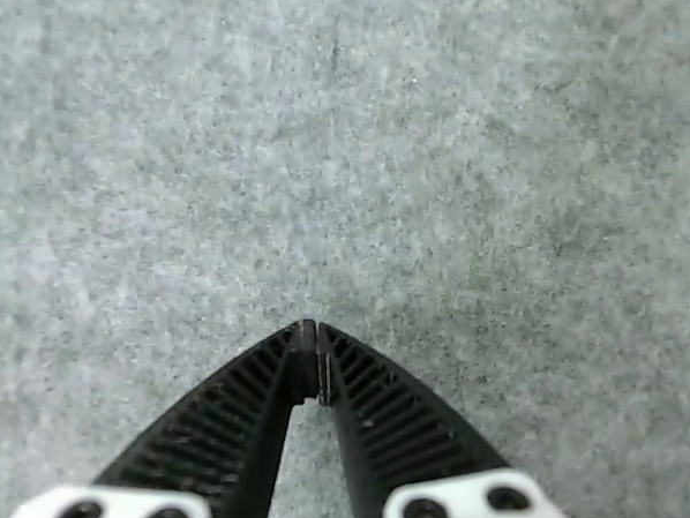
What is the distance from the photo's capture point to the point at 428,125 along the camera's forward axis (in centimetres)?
13.8

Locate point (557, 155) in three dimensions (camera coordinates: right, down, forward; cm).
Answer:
(5.5, -2.7, 13.6)

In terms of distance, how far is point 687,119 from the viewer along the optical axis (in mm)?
135

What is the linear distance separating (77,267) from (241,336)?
0.048 m

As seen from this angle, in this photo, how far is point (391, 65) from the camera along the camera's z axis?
0.139 metres

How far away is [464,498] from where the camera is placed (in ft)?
0.240

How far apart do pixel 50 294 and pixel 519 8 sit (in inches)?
5.75

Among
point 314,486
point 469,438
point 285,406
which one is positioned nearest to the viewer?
point 469,438

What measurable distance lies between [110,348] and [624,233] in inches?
5.33

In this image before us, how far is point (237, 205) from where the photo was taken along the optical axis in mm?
139

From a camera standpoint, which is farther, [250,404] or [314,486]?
[314,486]

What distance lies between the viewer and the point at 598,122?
0.136m

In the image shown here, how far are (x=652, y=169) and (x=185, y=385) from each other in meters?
0.132

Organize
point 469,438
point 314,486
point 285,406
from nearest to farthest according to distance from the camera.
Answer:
point 469,438 < point 285,406 < point 314,486

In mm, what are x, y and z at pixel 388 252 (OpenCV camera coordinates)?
(11, -2, 136)

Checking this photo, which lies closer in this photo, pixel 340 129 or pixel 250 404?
pixel 250 404

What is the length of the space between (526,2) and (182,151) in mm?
100

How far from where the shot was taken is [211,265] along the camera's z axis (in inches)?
5.43

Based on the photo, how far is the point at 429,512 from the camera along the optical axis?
0.073 metres

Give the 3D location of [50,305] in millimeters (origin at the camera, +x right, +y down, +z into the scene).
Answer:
(-79, 12, 140)

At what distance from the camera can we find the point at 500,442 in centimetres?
13.1

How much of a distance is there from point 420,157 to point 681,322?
0.076m

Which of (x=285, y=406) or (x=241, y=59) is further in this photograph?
(x=241, y=59)
